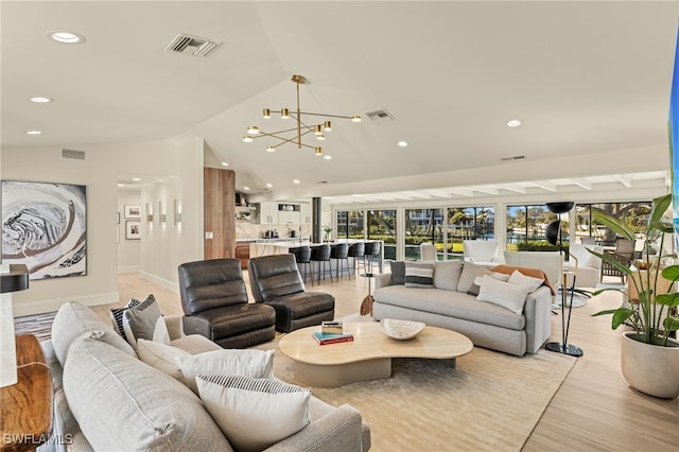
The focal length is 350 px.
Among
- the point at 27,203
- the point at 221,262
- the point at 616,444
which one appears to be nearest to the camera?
the point at 616,444

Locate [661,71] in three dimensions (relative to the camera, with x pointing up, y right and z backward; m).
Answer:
(1.09, 2.27, -2.46)

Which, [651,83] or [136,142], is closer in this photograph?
[651,83]

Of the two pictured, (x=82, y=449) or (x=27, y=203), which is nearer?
(x=82, y=449)

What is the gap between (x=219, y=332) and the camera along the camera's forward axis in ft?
12.0

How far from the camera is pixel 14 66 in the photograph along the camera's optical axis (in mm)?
2291

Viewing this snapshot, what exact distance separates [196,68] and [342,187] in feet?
19.4

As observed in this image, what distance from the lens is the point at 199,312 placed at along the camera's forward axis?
392 centimetres

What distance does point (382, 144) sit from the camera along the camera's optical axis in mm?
6258

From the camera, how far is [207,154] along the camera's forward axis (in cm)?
860

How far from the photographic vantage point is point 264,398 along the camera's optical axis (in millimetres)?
1308

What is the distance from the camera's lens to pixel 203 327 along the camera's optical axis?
370 centimetres

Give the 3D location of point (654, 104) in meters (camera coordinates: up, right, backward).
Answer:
(1.12, 2.89, -3.21)

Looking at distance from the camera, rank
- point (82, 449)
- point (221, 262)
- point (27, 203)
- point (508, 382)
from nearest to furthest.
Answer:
point (82, 449) < point (508, 382) < point (221, 262) < point (27, 203)

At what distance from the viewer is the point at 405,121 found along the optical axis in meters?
5.34

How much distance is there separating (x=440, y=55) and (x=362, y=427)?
9.10 ft

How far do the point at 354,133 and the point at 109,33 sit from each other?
4.30 meters

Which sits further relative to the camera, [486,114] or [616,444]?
[486,114]

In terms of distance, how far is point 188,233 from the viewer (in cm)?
689

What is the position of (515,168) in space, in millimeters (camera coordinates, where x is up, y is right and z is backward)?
(985, 2991, -5941)

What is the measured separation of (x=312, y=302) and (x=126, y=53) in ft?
10.8

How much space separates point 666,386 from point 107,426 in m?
3.82

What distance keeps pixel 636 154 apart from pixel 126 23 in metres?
5.96
